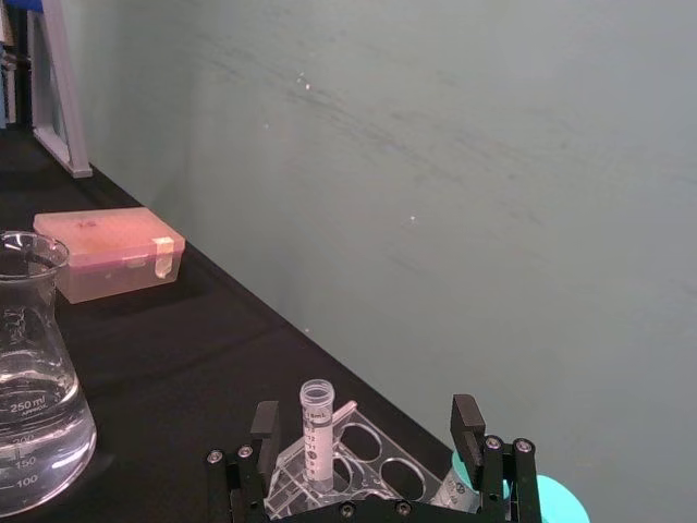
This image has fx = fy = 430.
(1) I'm trying to figure out if pixel 289,396 or the test tube at pixel 317,430 is closer to the camera. Which?
Solution: the test tube at pixel 317,430
(2) How much distance lies between the test tube at pixel 317,430 and pixel 460,371, point to point?
Solution: 58.6cm
(3) Distance, pixel 247,137 to pixel 318,341?
Solution: 48.2cm
(4) Range to pixel 423,85?
Solution: 70.9cm
(5) Estimate the distance from the camera to pixel 425,425.
Solution: 83.6cm
(6) Which is closer to the camera if you compare pixel 247,137 and pixel 586,382?
Solution: pixel 586,382
(7) Need the closer of pixel 460,371 and pixel 318,341 to the camera.
Solution: pixel 460,371
